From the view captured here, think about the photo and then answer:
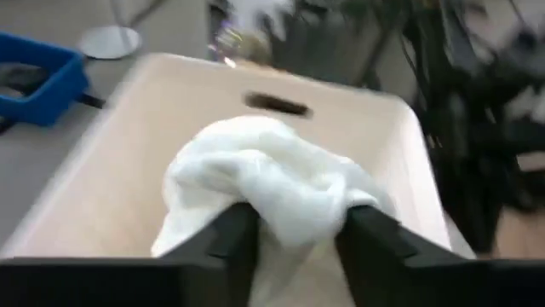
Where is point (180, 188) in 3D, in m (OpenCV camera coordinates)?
(-0.035, 0.012, 0.101)

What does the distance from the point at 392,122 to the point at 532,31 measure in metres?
0.18

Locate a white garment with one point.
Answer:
(272, 174)

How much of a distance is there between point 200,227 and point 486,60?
37.1cm

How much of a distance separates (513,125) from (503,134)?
0.01 m

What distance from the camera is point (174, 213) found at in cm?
10.2

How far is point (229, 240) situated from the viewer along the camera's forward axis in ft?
0.21

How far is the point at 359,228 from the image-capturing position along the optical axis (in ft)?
0.25

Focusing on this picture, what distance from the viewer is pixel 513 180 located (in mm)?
294

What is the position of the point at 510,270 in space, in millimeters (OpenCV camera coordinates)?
(31, 15, 35)

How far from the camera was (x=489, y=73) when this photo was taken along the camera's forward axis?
0.31m

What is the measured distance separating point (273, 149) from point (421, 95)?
41.5cm

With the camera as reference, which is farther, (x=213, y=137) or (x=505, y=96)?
(x=505, y=96)

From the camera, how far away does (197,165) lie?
98 millimetres

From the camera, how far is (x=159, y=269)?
3.5 centimetres

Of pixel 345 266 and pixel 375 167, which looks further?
pixel 375 167

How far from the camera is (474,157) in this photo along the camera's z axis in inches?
12.04

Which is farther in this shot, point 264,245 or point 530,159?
point 530,159
